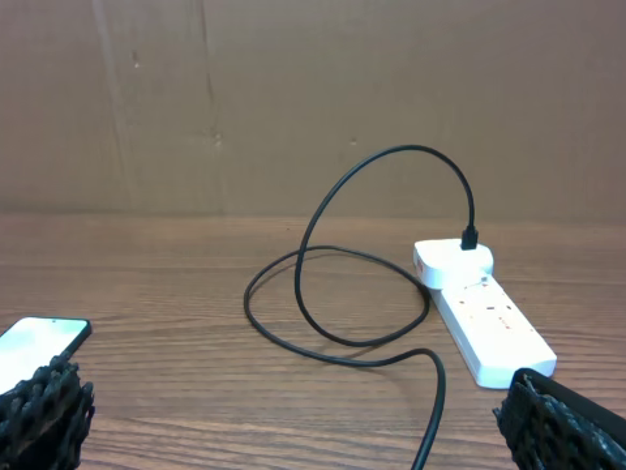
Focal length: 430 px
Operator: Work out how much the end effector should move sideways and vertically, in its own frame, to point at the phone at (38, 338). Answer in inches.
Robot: It's 9.5 inches left and 6.8 inches down in the gripper's frame.
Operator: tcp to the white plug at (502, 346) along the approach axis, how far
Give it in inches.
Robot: 7.7 inches from the fingertips.
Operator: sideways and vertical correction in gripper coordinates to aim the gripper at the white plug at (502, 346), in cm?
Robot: You'd move 15.7 centimeters right and 14.9 centimeters down.
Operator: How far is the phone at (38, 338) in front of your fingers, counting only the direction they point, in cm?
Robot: 23.2 centimeters ahead.
